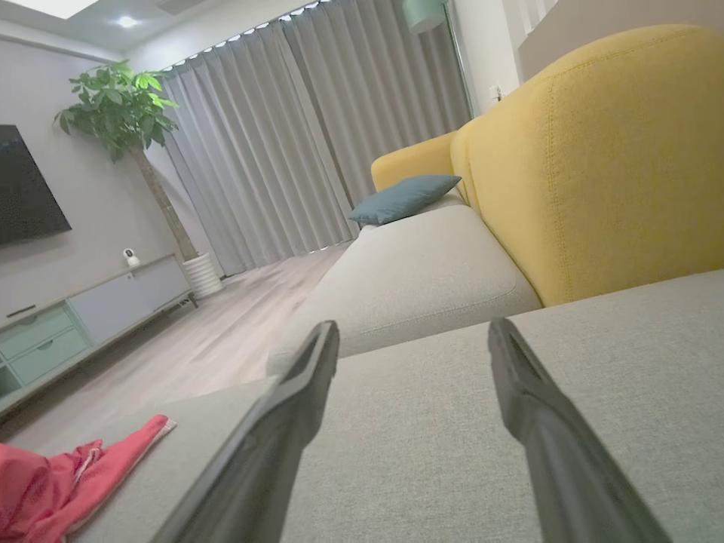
1. What's the distance to the garment at pixel (23, 486) from the camera position? Round it.
0.4 metres
2. What's the distance to the spot at pixel (716, 426) from the camera position? Round it.
0.2 metres
3. What's the distance to the spot at pixel (648, 71) from the camera position? Round it.
0.4 metres
4. What's the distance to the spot at pixel (3, 289) from the camera position? Round it.
2.3 metres
5. What's the distance to the spot at pixel (292, 151) from the camera position? Round it.
3.9 metres
